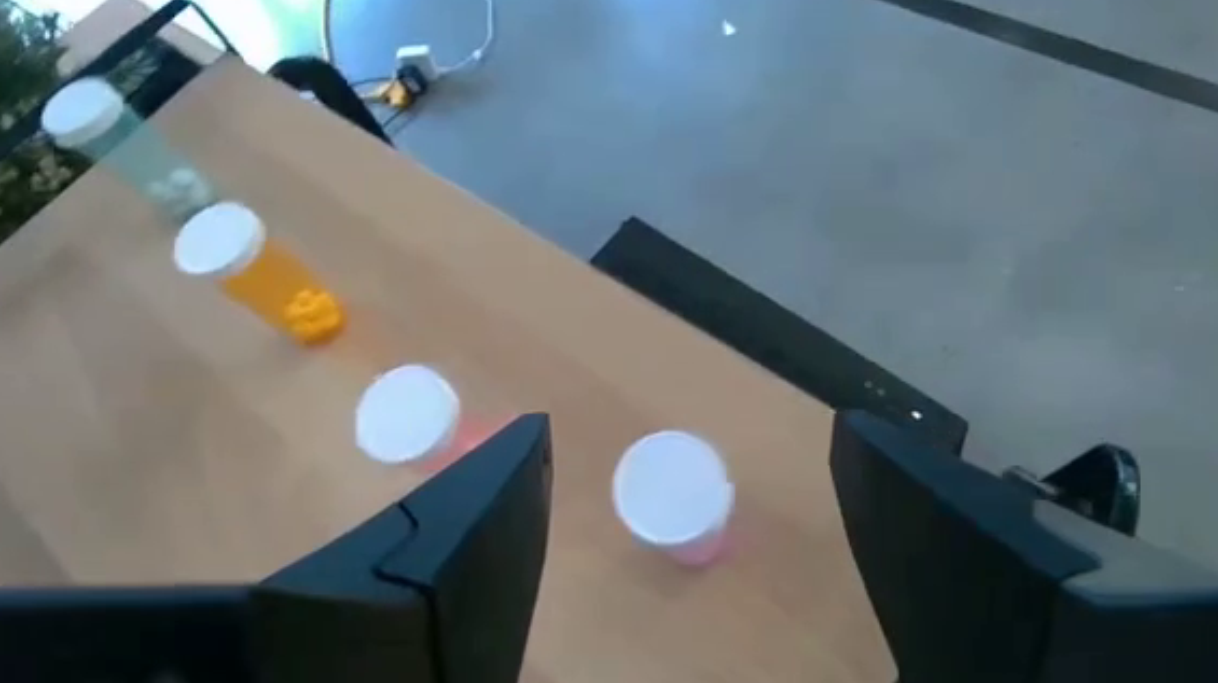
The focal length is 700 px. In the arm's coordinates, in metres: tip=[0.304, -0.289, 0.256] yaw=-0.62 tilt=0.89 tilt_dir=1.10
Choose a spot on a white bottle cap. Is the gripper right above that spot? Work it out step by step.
White bottle cap: pixel (85, 106)
Where the gripper would land: (727, 519)
Offset right in the image: about -0.224 m
Offset up in the image: about 0.156 m
Image right, in the arm's axes = (cos(yaw), sin(yaw)) = (cos(-0.62), sin(-0.62)) = (0.814, -0.581)
Image up, in the arm's axes = (-sin(yaw), cos(yaw)) = (0.581, 0.814)
Move = offset right * image right + offset up * image up = -0.224 * (0.814, -0.581) + 0.156 * (0.581, 0.814) = (-0.092, 0.257) m
Goal = tip + move = (0.304, -0.289) + (-0.092, 0.257) = (0.212, -0.032) m
Distance to move = sqrt((-0.092)^2 + 0.257^2) = 0.273 m
Lined up (within 0.02 m)? 0.273 >= 0.02, so no
